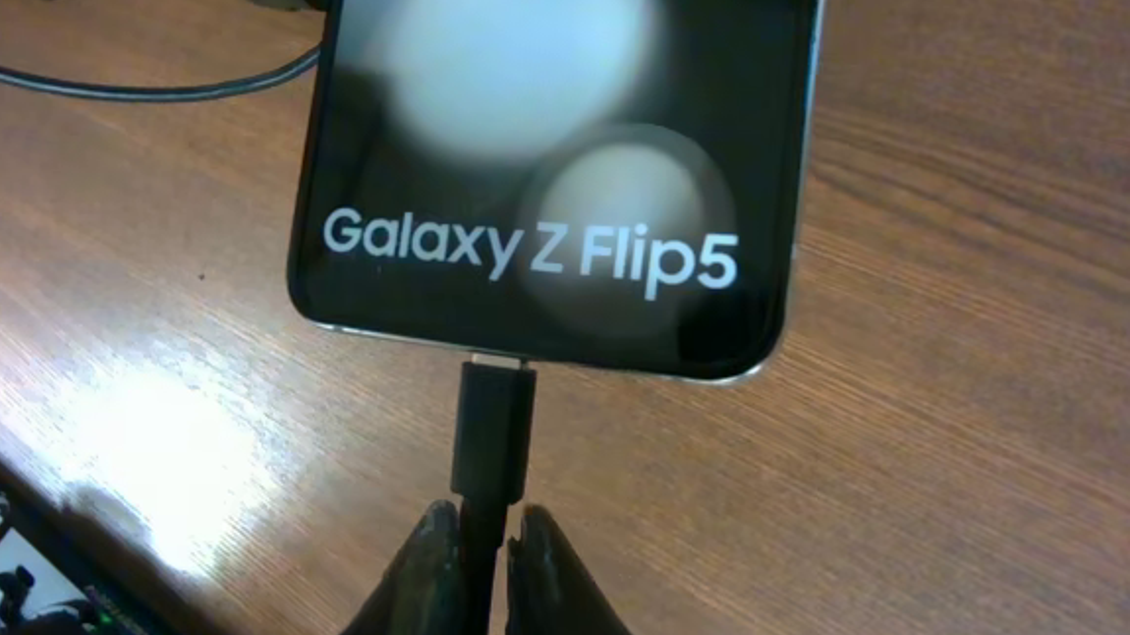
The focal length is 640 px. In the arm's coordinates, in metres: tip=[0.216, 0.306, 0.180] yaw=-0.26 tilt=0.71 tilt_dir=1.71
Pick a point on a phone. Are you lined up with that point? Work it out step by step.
Phone: at (555, 148)
Going straight down, the gripper lands at: (494, 535)
Gap right in the image: about 0.014 m
Gap up in the image: about 0.053 m
Image right, in the arm's axes = (cos(yaw), sin(yaw)) = (cos(-0.26), sin(-0.26)) = (0.966, -0.257)
Image up, in the arm's axes = (-sin(yaw), cos(yaw)) = (0.257, 0.966)
Move = gap right * image right + gap up * image up = 0.014 * (0.966, -0.257) + 0.053 * (0.257, 0.966) = (0.027, 0.048) m
Target = tip + move = (0.216, 0.306) + (0.027, 0.048) = (0.243, 0.354) m
Length of the move = sqrt(0.027^2 + 0.048^2) = 0.055 m
Lined up (within 0.02 m)? 0.055 >= 0.02, so no
